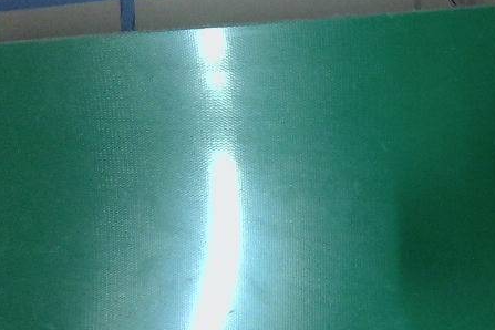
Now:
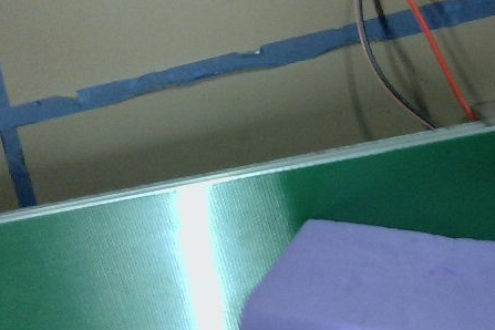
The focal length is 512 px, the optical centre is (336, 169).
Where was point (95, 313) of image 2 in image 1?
[175, 121]
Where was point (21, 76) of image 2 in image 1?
out of view
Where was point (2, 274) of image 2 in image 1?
[110, 78]
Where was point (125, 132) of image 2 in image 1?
[221, 12]
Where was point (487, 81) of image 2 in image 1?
out of view
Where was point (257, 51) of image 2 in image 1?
out of view
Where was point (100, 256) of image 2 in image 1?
[189, 73]
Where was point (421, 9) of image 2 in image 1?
out of view
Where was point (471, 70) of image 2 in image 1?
out of view
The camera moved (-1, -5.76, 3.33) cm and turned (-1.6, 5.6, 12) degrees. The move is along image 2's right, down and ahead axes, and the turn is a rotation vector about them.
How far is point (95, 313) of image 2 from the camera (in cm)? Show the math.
In image 1: (175, 121)
Lens distortion: small
With the camera's turn undone = (175, 121) rotated by (1.6, -5.6, -12) degrees = (110, 146)
Shift in y = 146 - 313 = -167 px
Pixels from centre = 146 - 169 = -23 px
Depth = (focal length · move down - pixels from centre · move ahead) / shift = (512 · (-5.76) - (-23) · 3.33) / (-167) = (-2949.12 - (-76.59)) / (-167) = -2872.53 / (-167) = 17.2 cm
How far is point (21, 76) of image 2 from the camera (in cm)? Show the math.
In image 1: out of view, so can't triangulate
Depth ≈ 23.8 cm
